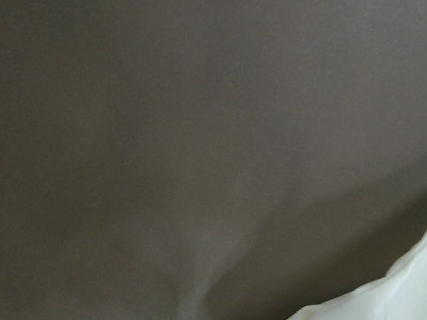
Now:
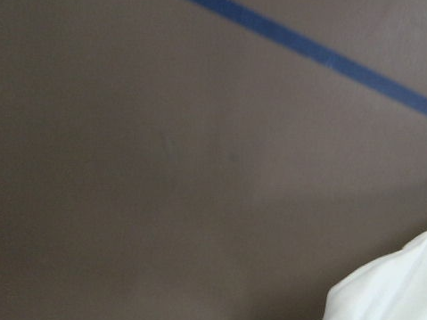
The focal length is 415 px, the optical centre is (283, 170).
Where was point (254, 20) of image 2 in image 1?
out of view
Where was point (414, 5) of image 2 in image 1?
out of view
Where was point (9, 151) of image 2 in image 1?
out of view
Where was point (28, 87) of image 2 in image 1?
out of view
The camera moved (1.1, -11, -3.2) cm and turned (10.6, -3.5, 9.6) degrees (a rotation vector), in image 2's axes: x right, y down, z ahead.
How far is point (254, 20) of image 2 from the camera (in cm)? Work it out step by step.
In image 1: out of view, so can't triangulate
Estimated depth ≈ 22.7 cm
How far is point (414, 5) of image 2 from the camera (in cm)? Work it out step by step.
In image 1: out of view, so can't triangulate
Estimated depth ≈ 26.2 cm
